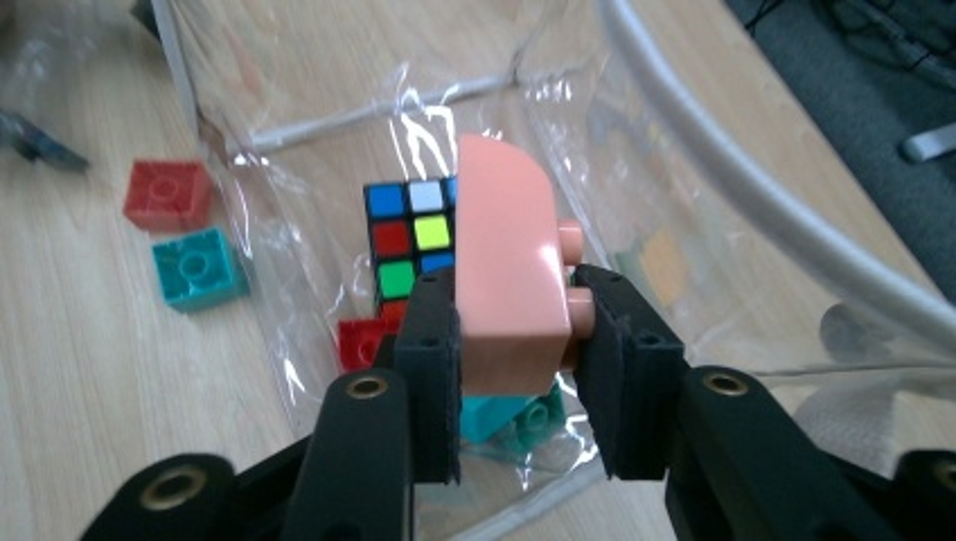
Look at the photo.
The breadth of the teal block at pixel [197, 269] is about 3.4 centimetres.
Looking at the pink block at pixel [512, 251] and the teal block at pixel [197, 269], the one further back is the teal block.
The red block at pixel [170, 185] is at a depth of 24.7 centimetres.
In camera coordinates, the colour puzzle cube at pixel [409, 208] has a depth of 22.2 centimetres.
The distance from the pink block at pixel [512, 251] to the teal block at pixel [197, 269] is 20.7 centimetres.
